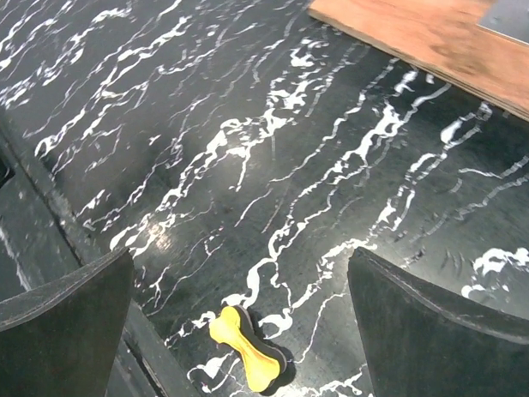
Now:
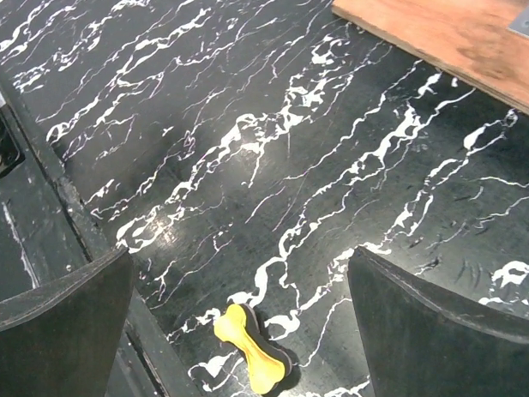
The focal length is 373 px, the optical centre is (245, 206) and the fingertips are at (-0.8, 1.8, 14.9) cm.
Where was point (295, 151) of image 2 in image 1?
[280, 153]
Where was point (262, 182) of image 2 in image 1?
[250, 185]
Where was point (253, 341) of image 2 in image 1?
[248, 341]
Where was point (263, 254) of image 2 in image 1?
[254, 255]
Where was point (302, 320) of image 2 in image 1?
[294, 317]
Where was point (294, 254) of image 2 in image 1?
[284, 254]
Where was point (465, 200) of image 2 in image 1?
[445, 193]
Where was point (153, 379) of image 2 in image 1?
[153, 384]
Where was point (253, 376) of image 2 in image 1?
[250, 375]
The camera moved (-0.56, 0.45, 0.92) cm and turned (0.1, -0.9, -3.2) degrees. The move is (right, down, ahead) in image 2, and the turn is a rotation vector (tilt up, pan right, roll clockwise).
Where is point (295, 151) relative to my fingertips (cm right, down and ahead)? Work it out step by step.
Match in image 1: (280, 153)
Lens distortion: small
Corrected for the turn = (280, 153) rotated by (-0.1, 0.9, 3.2) degrees = (289, 156)
Parallax in x = 289 - 295 = -6 px, too small to triangulate
Depth by eye: about 38.7 cm
Right of the camera = (x - centre x) * depth / focal length = (295 - 245) * 38.7 / 373 = 5.2 cm
Down from the camera = (y - centre y) * depth / focal length = (151 - 206) * 38.7 / 373 = -5.7 cm
Offset = (right, down, depth) - fingertips = (5.2, -5.7, 38.7) - (-0.8, 1.8, 14.9) = (6.0, -7.5, 23.8) cm
Between the fingers? no
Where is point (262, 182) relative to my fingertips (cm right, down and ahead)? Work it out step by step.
Match in image 1: (250, 185)
Lens distortion: small
Corrected for the turn = (250, 185) rotated by (-0.1, 0.9, 3.2) degrees = (257, 186)
Parallax in x = 257 - 262 = -5 px, too small to triangulate
Depth by eye: about 38.5 cm
Right of the camera = (x - centre x) * depth / focal length = (262 - 245) * 38.5 / 373 = 1.8 cm
Down from the camera = (y - centre y) * depth / focal length = (182 - 206) * 38.5 / 373 = -2.5 cm
Offset = (right, down, depth) - fingertips = (1.8, -2.5, 38.5) - (-0.8, 1.8, 14.9) = (2.6, -4.3, 23.6) cm
Between the fingers? no
